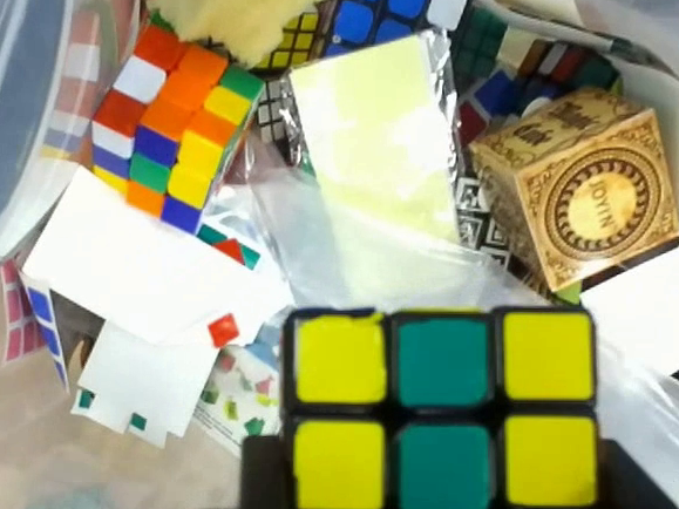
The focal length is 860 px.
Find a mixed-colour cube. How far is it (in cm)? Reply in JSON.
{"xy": [438, 398], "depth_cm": 14.6}
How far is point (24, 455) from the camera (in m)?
0.390
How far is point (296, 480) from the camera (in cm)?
14.8
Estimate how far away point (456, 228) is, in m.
0.405
